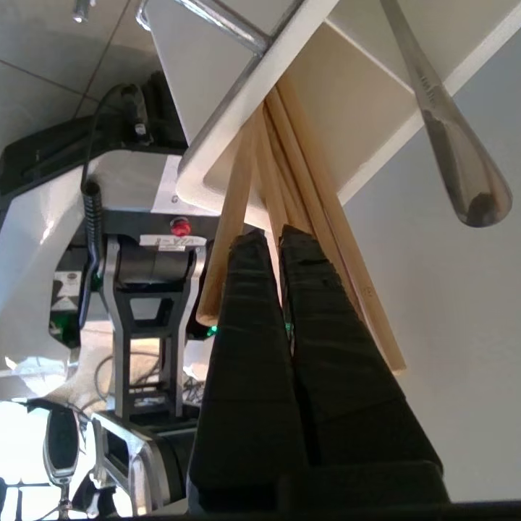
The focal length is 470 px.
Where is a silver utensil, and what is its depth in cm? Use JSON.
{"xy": [474, 181], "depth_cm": 16.4}
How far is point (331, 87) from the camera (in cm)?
19.6
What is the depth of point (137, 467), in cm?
51.5
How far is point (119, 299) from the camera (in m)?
0.789
